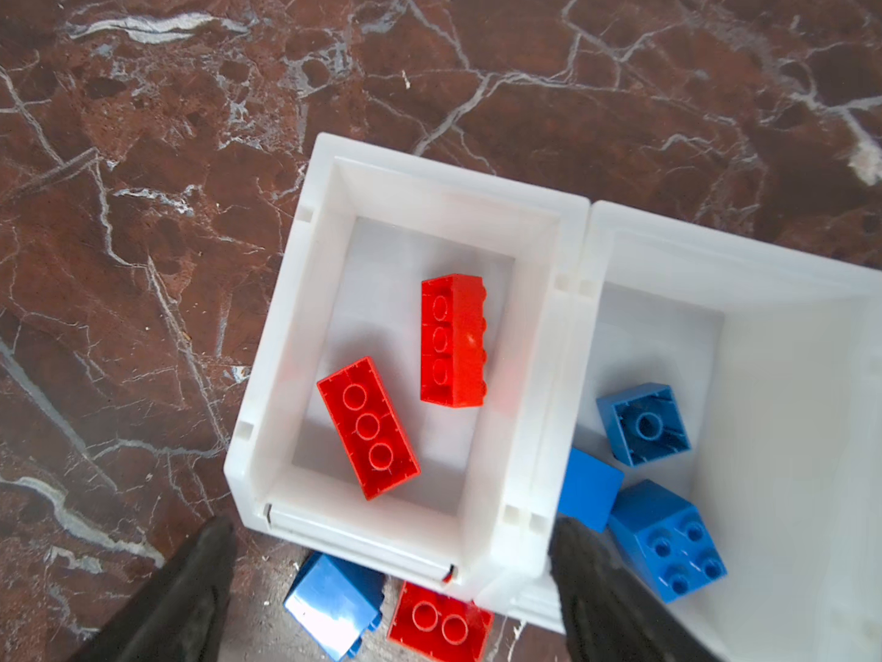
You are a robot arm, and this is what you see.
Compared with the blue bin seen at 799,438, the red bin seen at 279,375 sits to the left in the photo.
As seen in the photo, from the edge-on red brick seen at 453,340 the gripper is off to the left.
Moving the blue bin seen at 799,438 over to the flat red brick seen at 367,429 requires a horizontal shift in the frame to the left.
